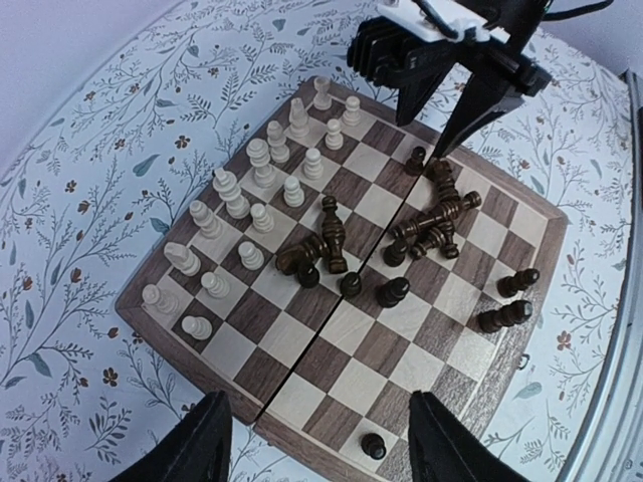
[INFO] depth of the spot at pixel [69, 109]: 35.6 cm
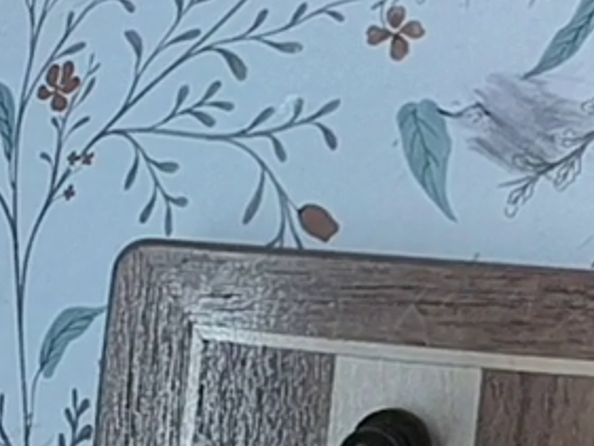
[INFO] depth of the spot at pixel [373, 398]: 14.1 cm
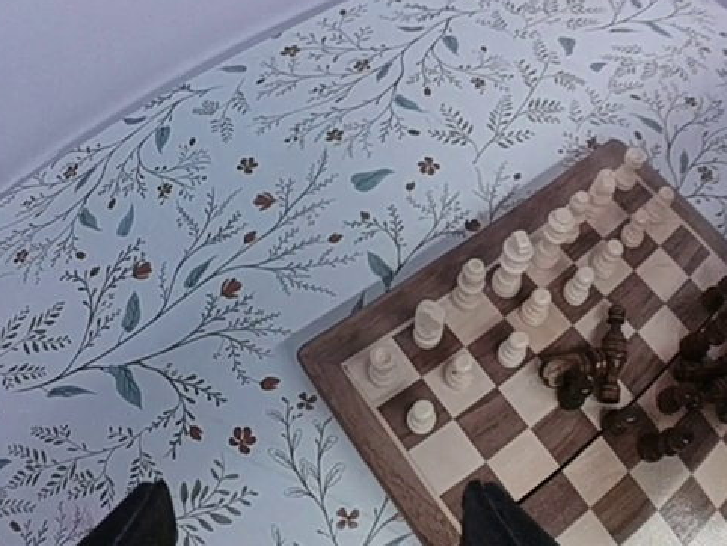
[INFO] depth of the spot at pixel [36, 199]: 39.8 cm
